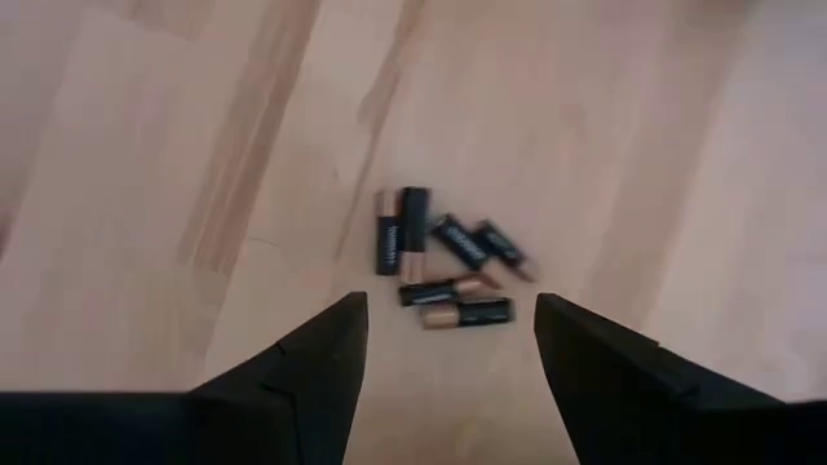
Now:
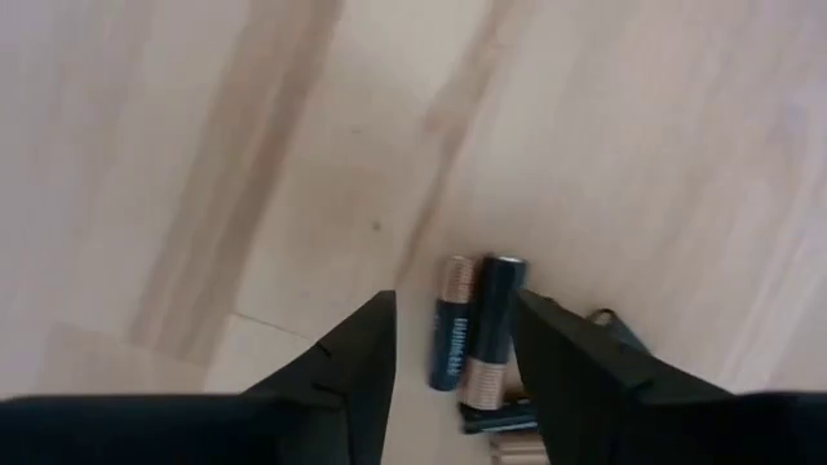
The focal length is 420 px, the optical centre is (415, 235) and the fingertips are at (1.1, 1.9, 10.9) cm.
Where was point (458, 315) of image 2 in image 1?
[391, 225]
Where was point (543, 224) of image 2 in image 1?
[439, 165]
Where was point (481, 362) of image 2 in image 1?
[408, 252]
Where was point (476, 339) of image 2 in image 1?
[404, 238]
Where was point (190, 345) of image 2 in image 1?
[219, 260]
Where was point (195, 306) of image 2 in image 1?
[220, 234]
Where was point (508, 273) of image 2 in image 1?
[420, 195]
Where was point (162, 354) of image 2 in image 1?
[200, 267]
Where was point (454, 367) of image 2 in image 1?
[391, 259]
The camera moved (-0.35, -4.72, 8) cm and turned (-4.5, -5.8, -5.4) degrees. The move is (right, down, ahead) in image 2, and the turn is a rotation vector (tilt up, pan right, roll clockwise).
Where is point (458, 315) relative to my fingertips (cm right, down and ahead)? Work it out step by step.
In image 1: (391, 225)
Lens distortion: small
Without the rotation = (391, 225) rotated by (4.5, 5.8, 5.4) degrees = (436, 192)
Parallax in y = 192 − 315 = -123 px
Pixels from centre = 192 − 235 = -43 px
Depth = (focal length × move down − pixels from centre × move ahead) / parallax = (420 × (-4.72) − (-43) × 8) / (-123) = (-1982.4 − (-344)) / (-123) = -1638.4 / (-123) = 13.3 cm
Right of the camera = (x − centre x) × depth / focal length = (458 − 415) × 13.3 / 420 = 1.4 cm
Down from the camera = (y − centre y) × depth / focal length = (315 − 235) × 13.3 / 420 = 2.5 cm
From the fingertips = (right, down, depth) − fingertips = (1.4, 2.5, 13.3) − (1.1, 1.9, 10.9) = (0.3, 0.6, 2.4) cm
Between the fingers? no
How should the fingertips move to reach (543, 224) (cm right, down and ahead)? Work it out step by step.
In image 1: (439, 165)
Lens distortion: small
Without the rotation = (439, 165) rotated by (4.5, 5.8, 5.4) degrees = (491, 134)
Parallax in y = 134 − 224 = -90 px
Pixels from centre = 134 − 235 = -101 px
Depth = (focal length × move down − pixels from centre × move ahead) / parallax = (420 × (-4.72) − (-101) × 8) / (-90) = (-1982.4 − (-808)) / (-90) = -1174.4 / (-90) = 13.0 cm
Right of the camera = (x − centre x) × depth / focal length = (543 − 415) × 13.0 / 420 = 4.0 cm
Down from the camera = (y − centre y) × depth / focal length = (224 − 235) × 13.0 / 420 = -0.3 cm
From the fingertips = (right, down, depth) − fingertips = (4.0, -0.3, 13.0) − (1.1, 1.9, 10.9) = (2.9, -2.2, 2.1) cm
Between the fingers? no
